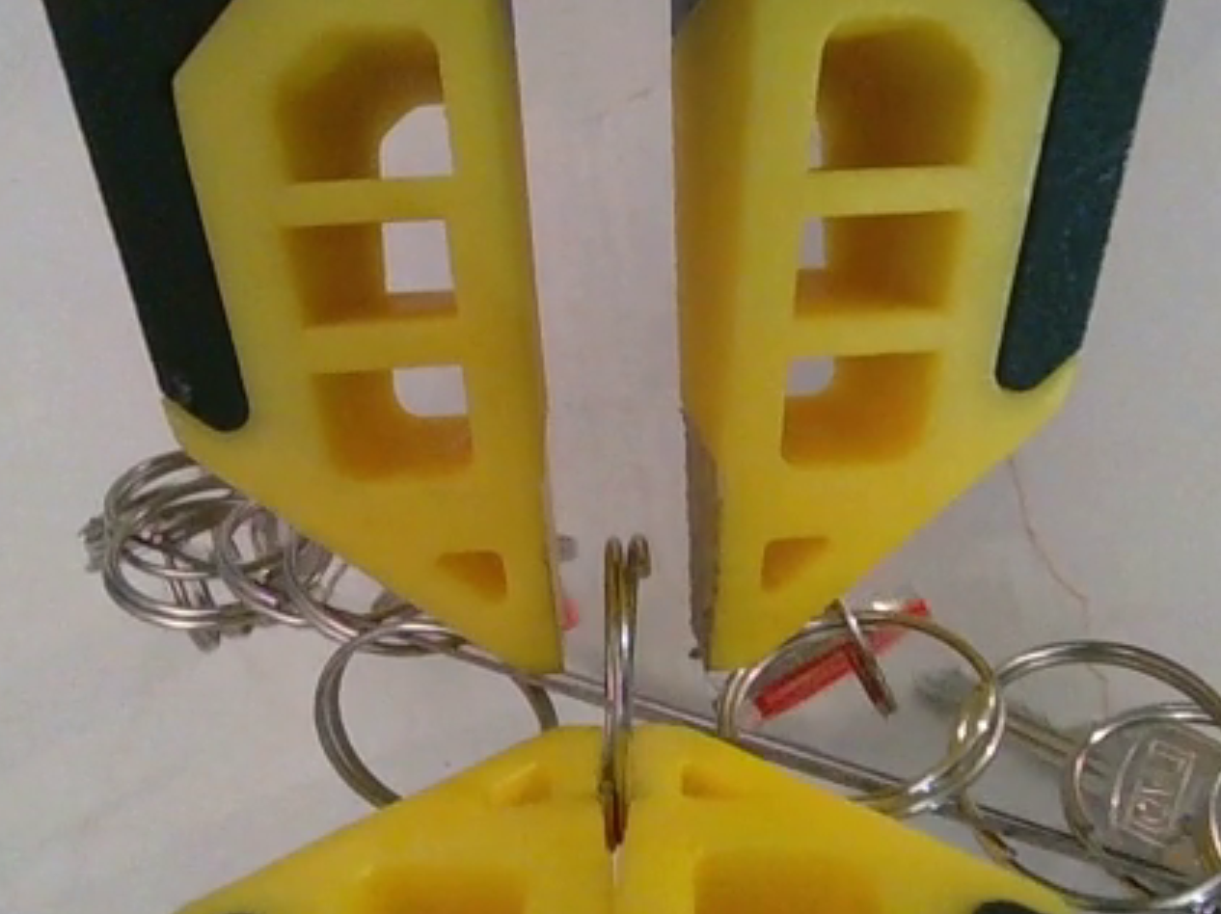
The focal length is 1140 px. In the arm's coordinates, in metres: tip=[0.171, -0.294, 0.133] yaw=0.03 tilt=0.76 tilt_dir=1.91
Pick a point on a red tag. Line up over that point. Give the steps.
Red tag: at (826, 672)
Spot straight below the gripper: (810, 727)
Offset right in the image ≈ 0.004 m
Offset up in the image ≈ 0.010 m
Image right, in the arm's axes = (cos(yaw), sin(yaw)) = (cos(0.03), sin(0.03)) = (1.000, 0.030)
Image up, in the arm's axes = (-sin(yaw), cos(yaw)) = (-0.030, 1.000)
Move = offset right × image right + offset up × image up = 0.004 × (1.000, 0.030) + 0.010 × (-0.030, 1.000) = (0.004, 0.010) m
Target = tip + move = (0.171, -0.294) + (0.004, 0.010) = (0.175, -0.284) m
Distance to move = √(0.004² + 0.010²) = 0.011 m
Lined up to begin with (within 0.02 m)? 0.011 < 0.02, so yes
